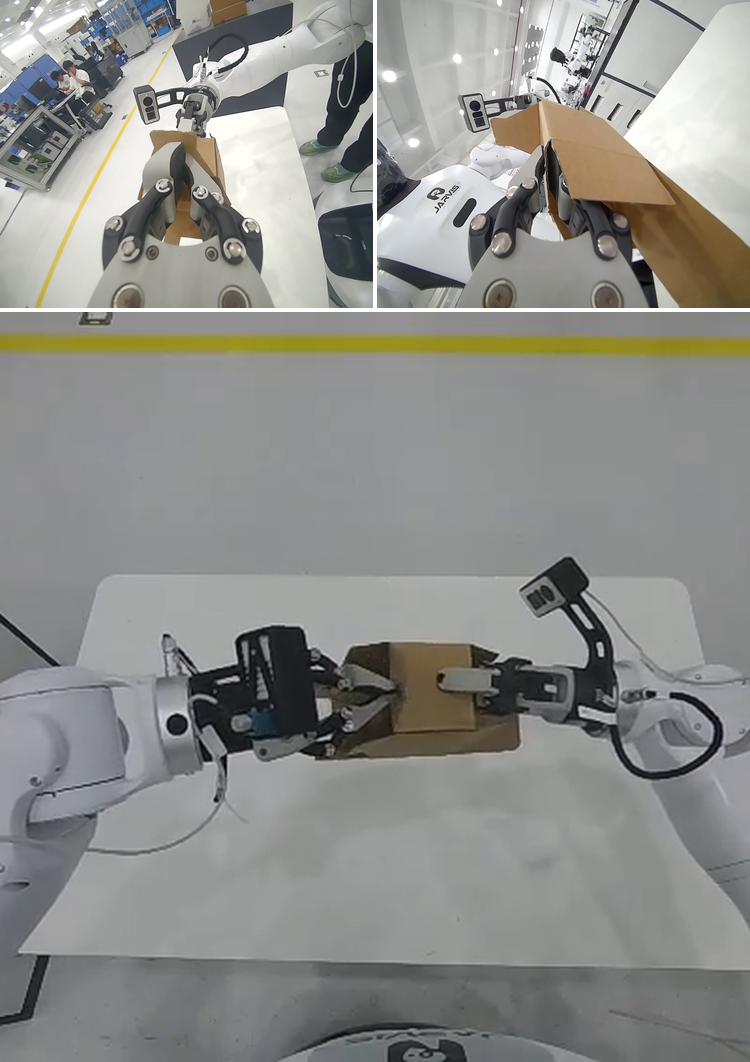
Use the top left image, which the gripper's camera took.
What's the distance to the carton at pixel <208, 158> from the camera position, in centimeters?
approximately 18 centimeters
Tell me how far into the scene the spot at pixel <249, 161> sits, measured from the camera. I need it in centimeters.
approximately 50 centimeters
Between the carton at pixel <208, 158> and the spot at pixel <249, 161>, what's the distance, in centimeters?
approximately 39 centimeters
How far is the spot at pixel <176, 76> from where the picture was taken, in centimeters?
approximately 273 centimeters
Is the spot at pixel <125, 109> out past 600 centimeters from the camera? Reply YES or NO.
NO
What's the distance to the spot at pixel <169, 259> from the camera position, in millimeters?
approximately 57 millimeters
